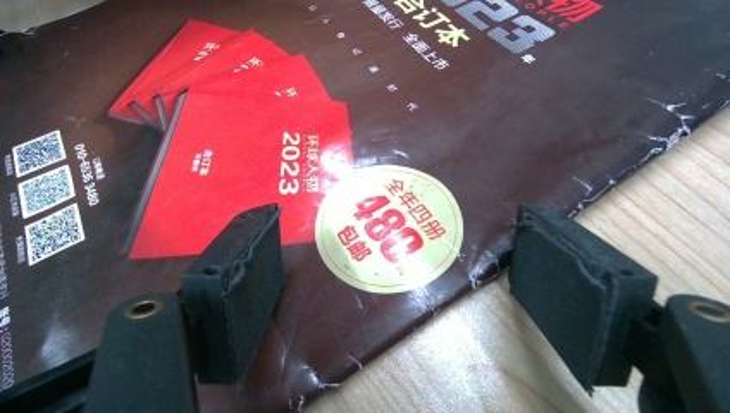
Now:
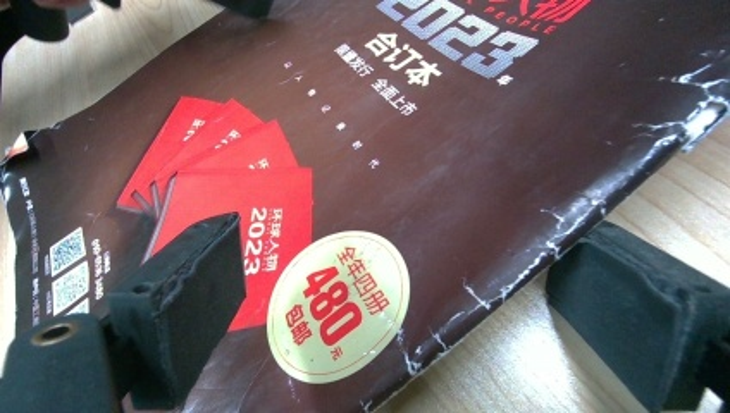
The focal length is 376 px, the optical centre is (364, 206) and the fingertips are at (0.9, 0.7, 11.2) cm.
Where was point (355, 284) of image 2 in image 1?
[410, 213]
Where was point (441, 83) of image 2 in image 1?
[470, 47]
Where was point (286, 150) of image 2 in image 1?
[316, 83]
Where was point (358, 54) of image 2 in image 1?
[388, 8]
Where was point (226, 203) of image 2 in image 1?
[251, 126]
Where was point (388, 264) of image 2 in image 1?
[439, 198]
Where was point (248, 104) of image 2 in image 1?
[270, 36]
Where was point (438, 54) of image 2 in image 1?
[465, 21]
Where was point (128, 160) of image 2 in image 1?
[123, 71]
